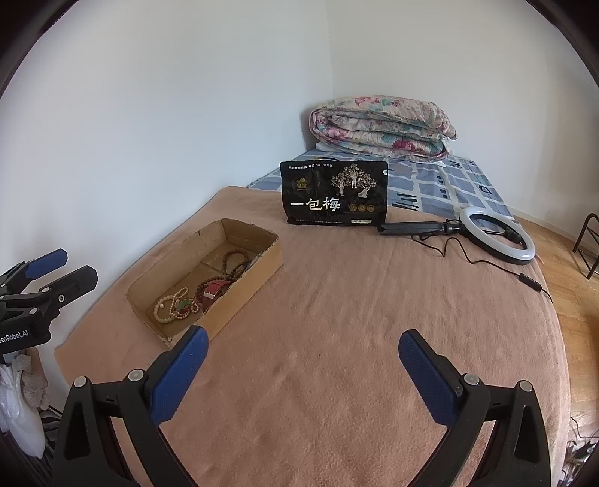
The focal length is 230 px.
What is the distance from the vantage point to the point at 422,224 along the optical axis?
18.05 inches

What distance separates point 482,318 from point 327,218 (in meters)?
0.39

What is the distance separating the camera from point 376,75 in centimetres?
107.3

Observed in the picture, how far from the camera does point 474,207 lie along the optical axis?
20.86 inches

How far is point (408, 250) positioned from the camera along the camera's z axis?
0.44 m

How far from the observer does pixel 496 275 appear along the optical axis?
351 millimetres

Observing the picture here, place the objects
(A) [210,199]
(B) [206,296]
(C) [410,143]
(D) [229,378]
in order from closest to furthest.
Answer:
1. (D) [229,378]
2. (B) [206,296]
3. (A) [210,199]
4. (C) [410,143]

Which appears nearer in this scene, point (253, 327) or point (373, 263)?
point (253, 327)

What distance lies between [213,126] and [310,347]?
68.6 cm

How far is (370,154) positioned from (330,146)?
0.702ft

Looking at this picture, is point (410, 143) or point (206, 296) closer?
point (206, 296)

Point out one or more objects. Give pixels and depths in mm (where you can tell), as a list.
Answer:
- necklace (170, 307)
- box (243, 289): 340 mm

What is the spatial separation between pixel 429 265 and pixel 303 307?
0.841 feet

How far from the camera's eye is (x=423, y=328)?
29.4 cm

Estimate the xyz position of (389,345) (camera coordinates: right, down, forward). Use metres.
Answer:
(0.120, 0.116, 0.284)

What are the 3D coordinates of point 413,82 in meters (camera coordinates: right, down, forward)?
(0.706, -1.118, 1.001)

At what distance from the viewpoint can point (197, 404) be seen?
0.769 feet

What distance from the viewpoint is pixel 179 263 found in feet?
1.33
